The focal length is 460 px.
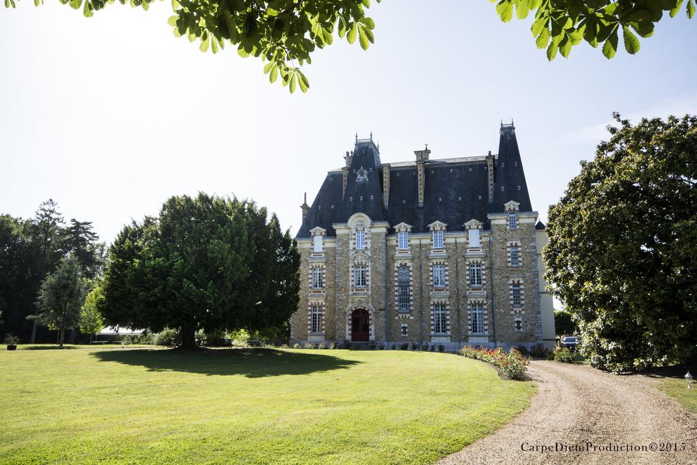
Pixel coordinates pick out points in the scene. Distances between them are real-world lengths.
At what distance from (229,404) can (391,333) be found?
29.3m

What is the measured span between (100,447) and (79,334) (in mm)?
52896

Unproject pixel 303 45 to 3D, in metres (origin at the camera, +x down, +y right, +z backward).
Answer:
(-2.11, -0.50, -5.14)

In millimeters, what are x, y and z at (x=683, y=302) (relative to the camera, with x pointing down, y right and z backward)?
(2553, 12183, -16578)

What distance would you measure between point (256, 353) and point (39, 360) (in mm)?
11987

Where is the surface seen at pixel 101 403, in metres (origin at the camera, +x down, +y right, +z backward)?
(4.40, -6.38, -11.73)

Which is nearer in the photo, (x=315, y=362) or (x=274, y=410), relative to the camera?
(x=274, y=410)

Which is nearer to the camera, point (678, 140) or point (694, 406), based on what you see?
point (694, 406)

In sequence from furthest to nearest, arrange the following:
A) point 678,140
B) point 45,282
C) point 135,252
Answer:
point 45,282, point 135,252, point 678,140

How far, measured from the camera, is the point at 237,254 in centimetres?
2764

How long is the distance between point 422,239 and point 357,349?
1120 cm

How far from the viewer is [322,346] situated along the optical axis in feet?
126

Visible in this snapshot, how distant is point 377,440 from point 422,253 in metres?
32.9

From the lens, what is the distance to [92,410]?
1077cm

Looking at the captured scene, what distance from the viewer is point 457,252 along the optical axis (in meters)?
39.9

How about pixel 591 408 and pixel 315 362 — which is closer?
pixel 591 408

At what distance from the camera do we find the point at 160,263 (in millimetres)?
27391

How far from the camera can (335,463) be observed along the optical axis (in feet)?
23.3

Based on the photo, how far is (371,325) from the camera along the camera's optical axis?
3981 cm

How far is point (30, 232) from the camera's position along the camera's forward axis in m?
53.8

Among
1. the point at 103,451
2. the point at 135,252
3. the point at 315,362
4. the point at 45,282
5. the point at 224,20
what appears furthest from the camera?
the point at 45,282

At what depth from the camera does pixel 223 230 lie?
28.1 metres

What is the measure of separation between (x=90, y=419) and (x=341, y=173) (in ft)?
127
